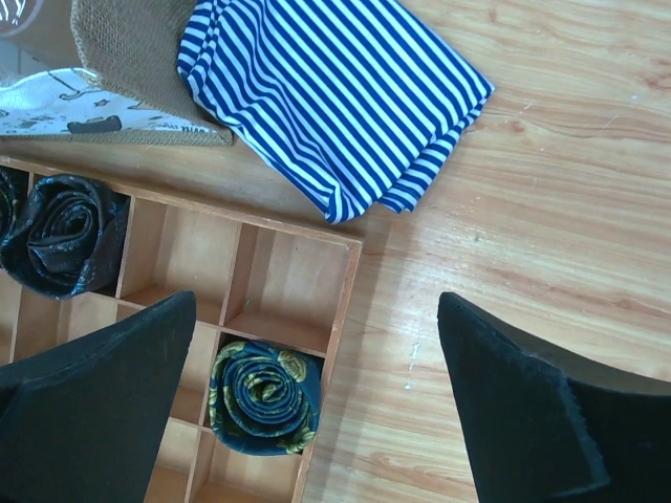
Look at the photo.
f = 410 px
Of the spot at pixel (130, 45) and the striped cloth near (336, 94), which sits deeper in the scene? The striped cloth near (336, 94)
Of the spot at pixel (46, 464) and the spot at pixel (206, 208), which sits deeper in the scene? The spot at pixel (206, 208)
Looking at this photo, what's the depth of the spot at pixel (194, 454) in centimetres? Approx. 33.8 cm
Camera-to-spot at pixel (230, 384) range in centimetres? Approx. 30.5 cm
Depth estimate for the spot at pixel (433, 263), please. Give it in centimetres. Approx. 32.7 cm
